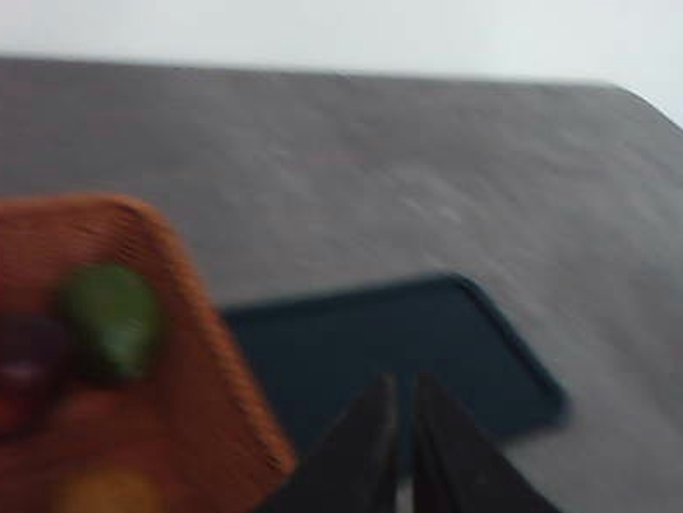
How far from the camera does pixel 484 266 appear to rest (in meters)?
0.721

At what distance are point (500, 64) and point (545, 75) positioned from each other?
0.097m

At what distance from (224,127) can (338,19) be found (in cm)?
22.0

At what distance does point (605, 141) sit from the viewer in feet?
3.395

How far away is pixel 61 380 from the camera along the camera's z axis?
16.97 inches

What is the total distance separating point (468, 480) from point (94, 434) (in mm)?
408

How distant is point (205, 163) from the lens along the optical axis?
2.346 ft

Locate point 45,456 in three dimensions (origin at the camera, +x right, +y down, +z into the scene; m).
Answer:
(-0.156, 0.106, 0.442)

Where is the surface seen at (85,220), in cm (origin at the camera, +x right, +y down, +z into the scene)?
(-16.6, -2.4, 53.1)

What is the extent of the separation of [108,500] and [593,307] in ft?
1.590

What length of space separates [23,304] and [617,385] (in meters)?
0.454

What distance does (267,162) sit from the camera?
2.452ft

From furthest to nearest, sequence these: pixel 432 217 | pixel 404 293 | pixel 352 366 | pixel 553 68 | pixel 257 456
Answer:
1. pixel 553 68
2. pixel 432 217
3. pixel 404 293
4. pixel 352 366
5. pixel 257 456

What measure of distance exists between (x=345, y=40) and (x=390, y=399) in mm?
850

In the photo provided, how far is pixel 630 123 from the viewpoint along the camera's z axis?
1.115m

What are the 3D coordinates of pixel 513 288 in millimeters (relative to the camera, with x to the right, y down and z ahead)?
(157, 29, 708)

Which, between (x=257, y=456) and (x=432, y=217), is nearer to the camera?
(x=257, y=456)

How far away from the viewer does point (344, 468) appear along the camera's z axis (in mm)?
94

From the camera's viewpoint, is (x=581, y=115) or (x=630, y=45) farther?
(x=630, y=45)

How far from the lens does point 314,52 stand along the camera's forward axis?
0.912m

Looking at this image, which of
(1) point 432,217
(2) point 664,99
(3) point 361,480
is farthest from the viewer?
(2) point 664,99

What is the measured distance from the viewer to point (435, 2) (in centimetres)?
93.6

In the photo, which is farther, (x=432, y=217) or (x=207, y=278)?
(x=432, y=217)
